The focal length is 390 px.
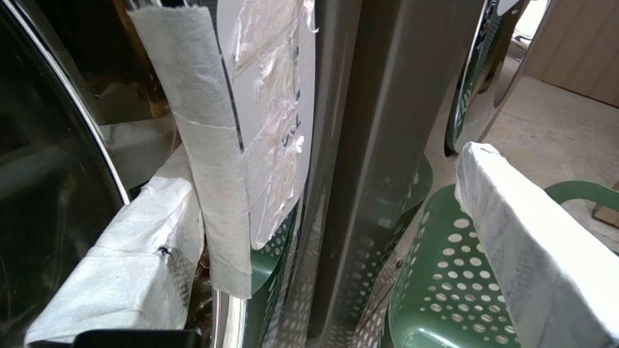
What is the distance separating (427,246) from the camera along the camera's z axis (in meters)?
0.513

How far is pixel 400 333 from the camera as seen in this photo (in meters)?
0.619

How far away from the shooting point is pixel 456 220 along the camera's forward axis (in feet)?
1.555

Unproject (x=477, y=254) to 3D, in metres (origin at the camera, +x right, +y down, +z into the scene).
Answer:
(0.213, 0.102, 0.490)

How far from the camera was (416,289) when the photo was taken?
0.562m

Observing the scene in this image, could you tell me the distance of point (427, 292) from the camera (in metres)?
0.558

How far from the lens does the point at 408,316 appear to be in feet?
1.965

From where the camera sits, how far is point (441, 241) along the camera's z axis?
50.1cm

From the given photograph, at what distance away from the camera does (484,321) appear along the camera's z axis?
54.9cm

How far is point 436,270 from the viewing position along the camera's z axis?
20.87 inches
